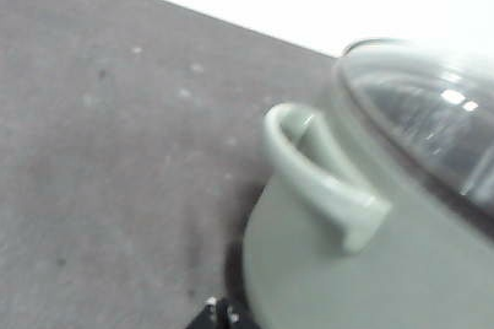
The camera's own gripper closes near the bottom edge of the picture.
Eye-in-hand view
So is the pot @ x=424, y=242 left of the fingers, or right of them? right
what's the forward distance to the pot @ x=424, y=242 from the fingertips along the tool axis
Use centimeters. 6.9cm
